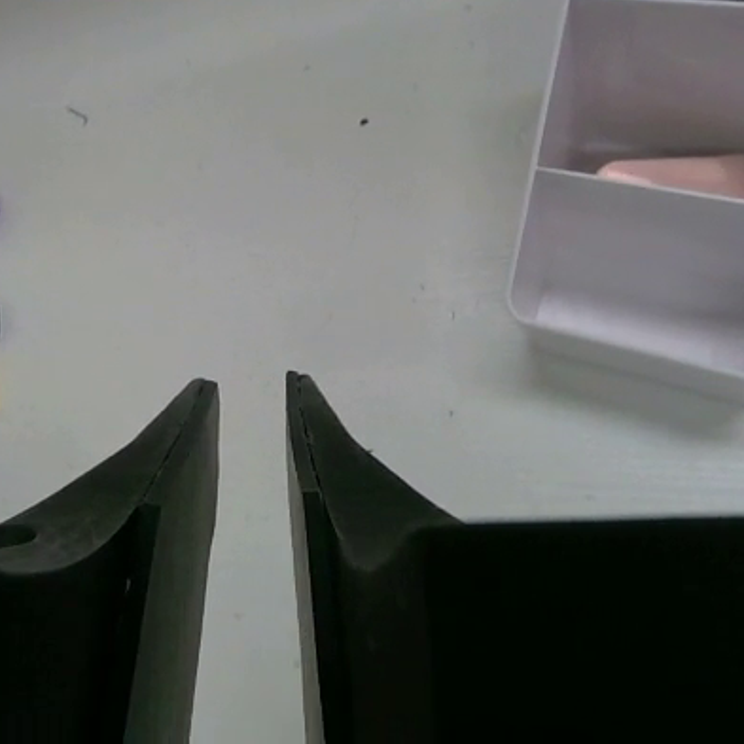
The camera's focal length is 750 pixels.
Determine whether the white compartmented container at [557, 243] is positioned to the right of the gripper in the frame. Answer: Yes
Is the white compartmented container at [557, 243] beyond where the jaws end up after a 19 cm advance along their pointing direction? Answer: No
